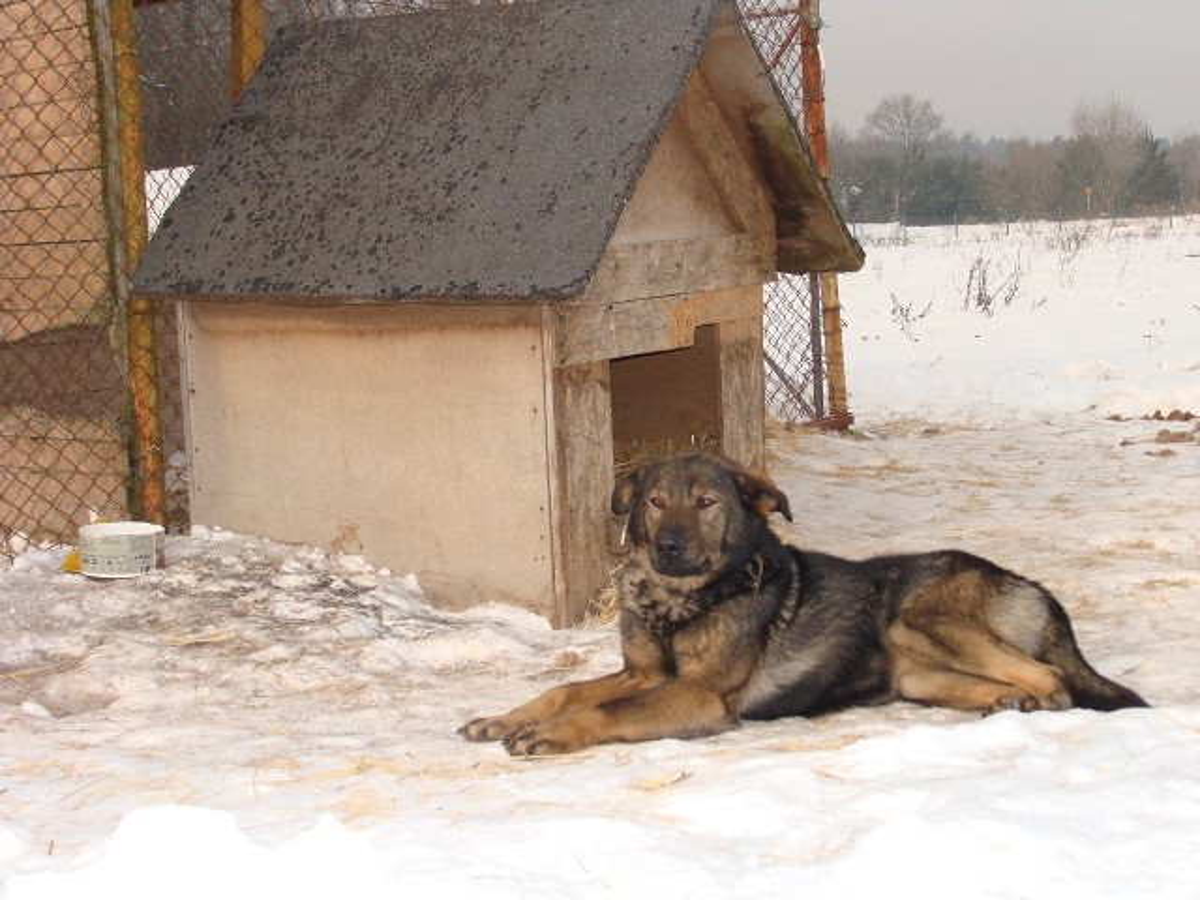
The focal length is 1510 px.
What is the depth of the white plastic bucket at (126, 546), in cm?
660.5
